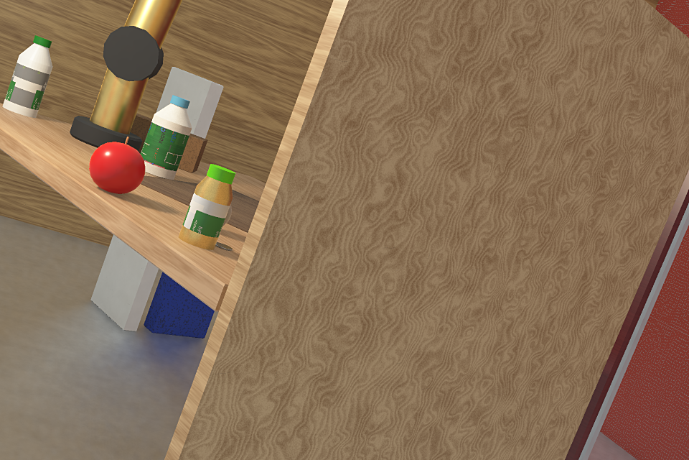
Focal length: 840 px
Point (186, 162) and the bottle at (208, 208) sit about 0.7 meters from each other.
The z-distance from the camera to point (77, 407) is 2.2 meters.
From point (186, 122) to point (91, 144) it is 0.2 meters.
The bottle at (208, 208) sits 0.9 meters from the camera.
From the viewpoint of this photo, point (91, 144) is 1.4 meters away.
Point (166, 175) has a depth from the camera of 1.4 meters.
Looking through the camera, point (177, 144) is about 1.4 meters away.
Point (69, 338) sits 2.7 meters from the camera.
